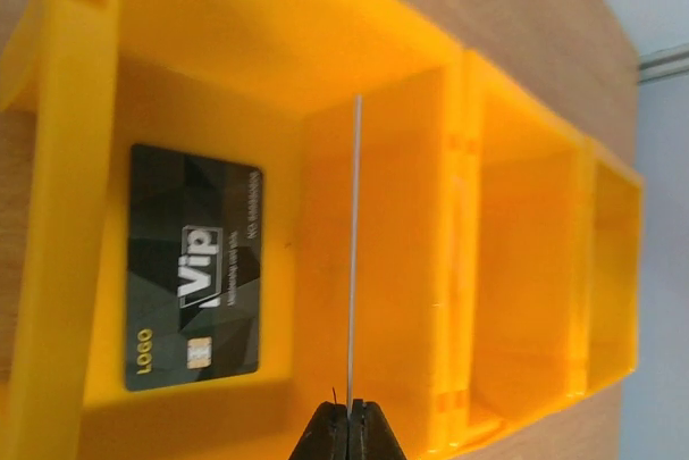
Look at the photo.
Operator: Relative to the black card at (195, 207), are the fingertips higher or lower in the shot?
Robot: lower
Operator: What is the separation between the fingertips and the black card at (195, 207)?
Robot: 0.106 m
